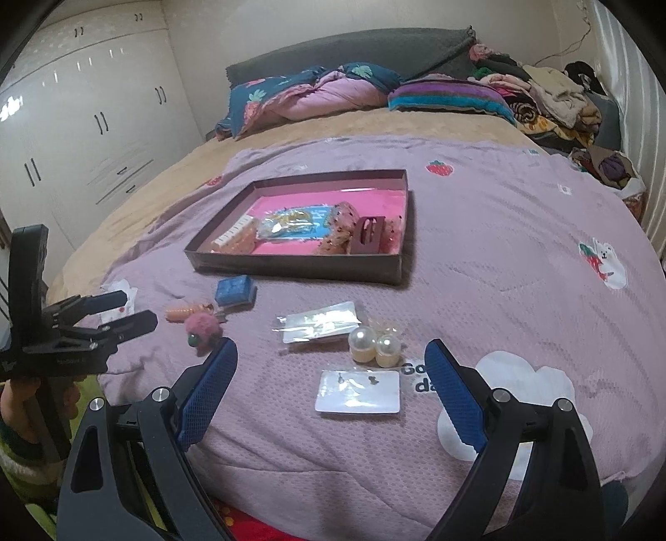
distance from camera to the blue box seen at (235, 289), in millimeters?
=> 276 millimeters
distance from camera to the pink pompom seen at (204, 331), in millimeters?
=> 237 millimeters
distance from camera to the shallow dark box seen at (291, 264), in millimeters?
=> 282 millimeters
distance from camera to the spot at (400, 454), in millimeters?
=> 150 millimeters
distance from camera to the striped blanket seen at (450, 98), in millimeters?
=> 873 millimeters
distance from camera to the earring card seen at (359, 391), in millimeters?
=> 184 millimeters
